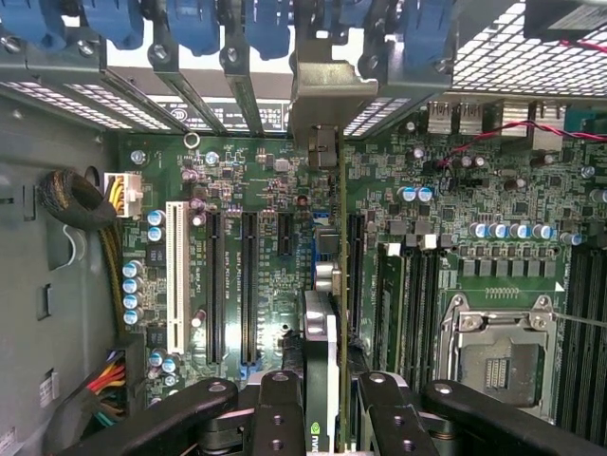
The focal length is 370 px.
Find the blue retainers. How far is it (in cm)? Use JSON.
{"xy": [195, 24], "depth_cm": 9.3}
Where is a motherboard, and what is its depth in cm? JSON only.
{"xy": [266, 189], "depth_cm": 21.8}
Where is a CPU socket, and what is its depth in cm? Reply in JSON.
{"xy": [498, 357], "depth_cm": 23.3}
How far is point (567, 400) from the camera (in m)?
0.240
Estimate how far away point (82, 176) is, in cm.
18.5
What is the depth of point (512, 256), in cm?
23.0
